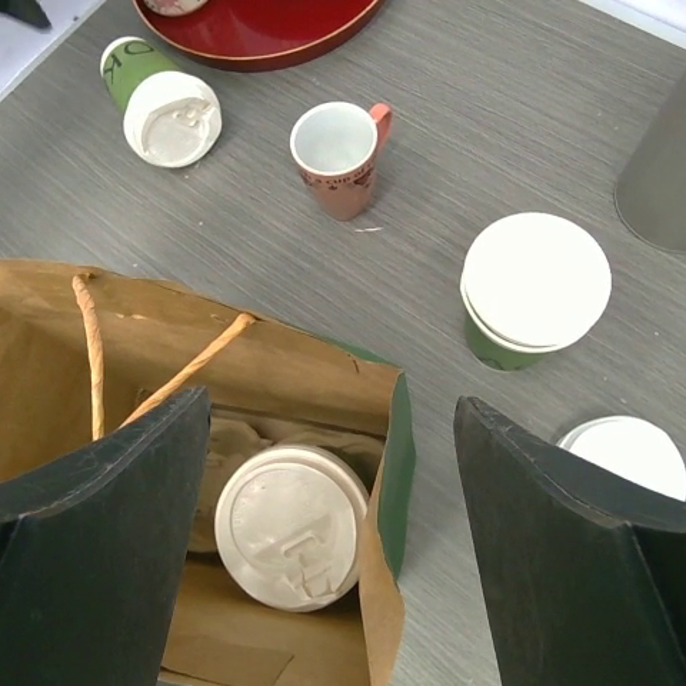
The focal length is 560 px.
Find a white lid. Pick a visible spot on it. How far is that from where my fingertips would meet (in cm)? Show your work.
Where the fingertips would meet: pixel (328, 410), depth ≈ 14.9 cm
White lid: pixel (535, 279), depth ≈ 34.5 cm
Forward = object depth - fingertip depth = 34.5 - 14.9 = 19.6 cm
Right of the fingertips ≈ 12.4 cm
Down from the fingertips ≈ -5.7 cm
Distance = √(forward² + right² + down²) = √(19.6² + 12.4² + (-5.7)²) = 23.9 cm
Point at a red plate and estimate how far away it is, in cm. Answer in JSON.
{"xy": [230, 35], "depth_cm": 59.0}
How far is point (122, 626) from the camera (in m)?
0.092
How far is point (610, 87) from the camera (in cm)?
52.5
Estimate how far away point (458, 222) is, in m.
0.500
